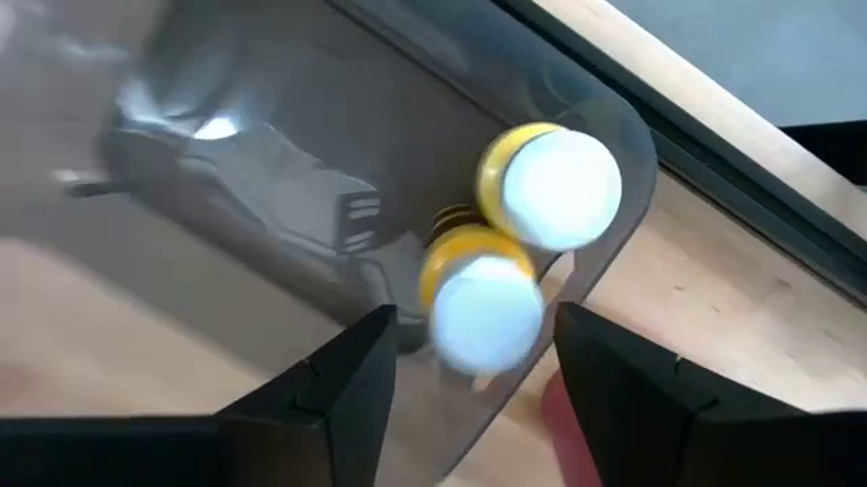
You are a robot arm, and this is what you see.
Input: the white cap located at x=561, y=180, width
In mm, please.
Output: 29
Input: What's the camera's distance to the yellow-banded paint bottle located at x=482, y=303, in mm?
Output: 105
